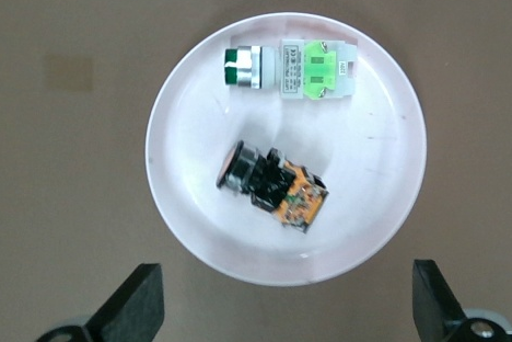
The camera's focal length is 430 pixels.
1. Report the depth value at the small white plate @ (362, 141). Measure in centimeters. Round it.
Roughly 30 cm.
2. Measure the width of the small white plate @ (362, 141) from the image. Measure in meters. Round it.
Roughly 0.19 m.
